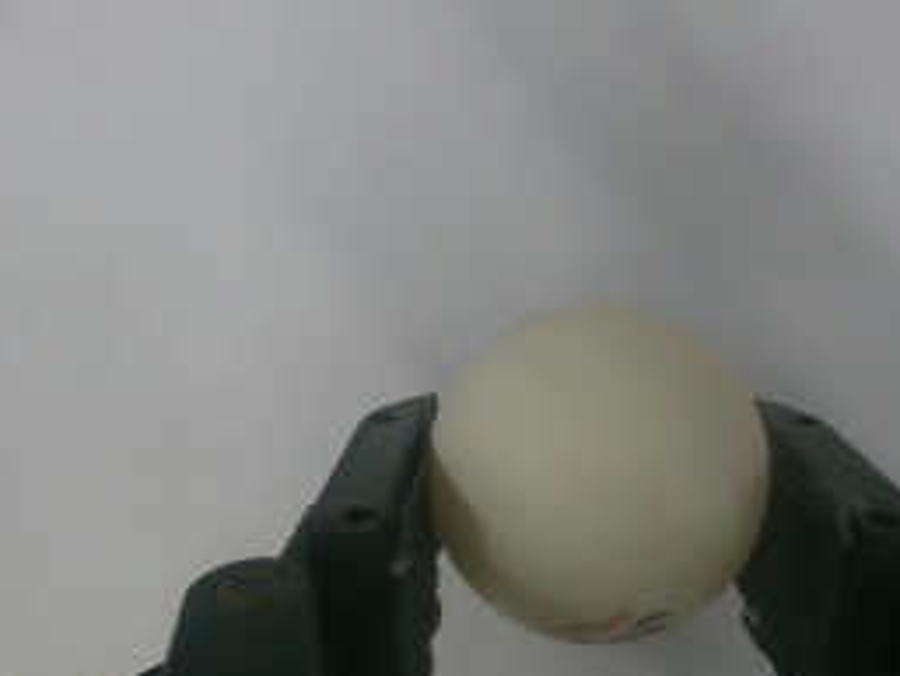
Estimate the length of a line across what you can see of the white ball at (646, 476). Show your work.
Real size: about 3.8 cm
Edge pixels: (435, 476), (765, 476)
Size in pixels = 765 - 435 = 330 px
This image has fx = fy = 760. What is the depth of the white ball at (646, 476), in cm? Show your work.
Distance from the camera = focal length * real size / size in pixels = 760 * 3.8 / 330 = 8.8 cm
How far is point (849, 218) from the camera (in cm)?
16.0
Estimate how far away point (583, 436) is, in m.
0.081
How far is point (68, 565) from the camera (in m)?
0.161
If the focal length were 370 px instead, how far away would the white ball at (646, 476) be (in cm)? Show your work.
Distance from the camera = focal length * real size / size in pixels = 370 * 3.8 / 330 = 4.3 cm
